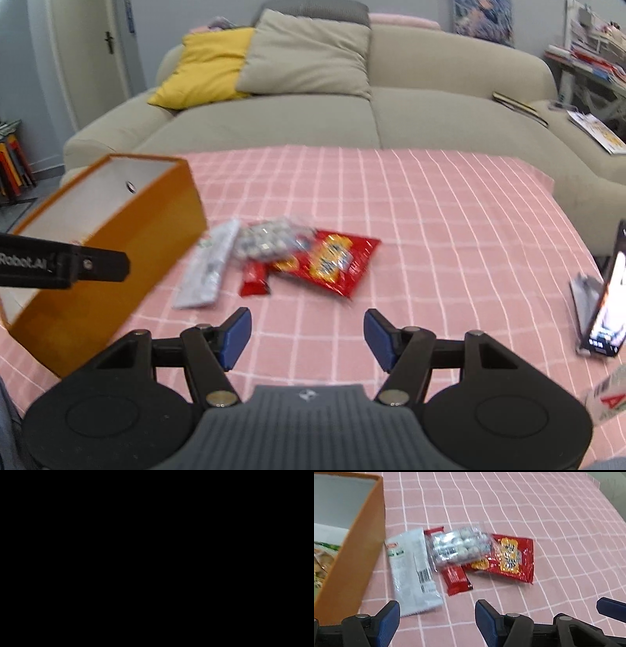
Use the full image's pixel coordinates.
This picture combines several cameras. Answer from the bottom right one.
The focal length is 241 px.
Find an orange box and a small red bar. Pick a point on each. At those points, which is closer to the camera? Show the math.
Orange box: pixel (358, 558), depth ≈ 26.4 cm
Small red bar: pixel (456, 581), depth ≈ 32.7 cm
Depths: 26.4 < 32.7
Closer: orange box
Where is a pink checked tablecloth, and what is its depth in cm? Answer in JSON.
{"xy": [532, 513], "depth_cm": 46.7}
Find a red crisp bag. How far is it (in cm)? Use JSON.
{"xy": [513, 558], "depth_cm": 34.9}
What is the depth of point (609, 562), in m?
0.399
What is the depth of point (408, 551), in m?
0.344
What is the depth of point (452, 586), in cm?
32.9
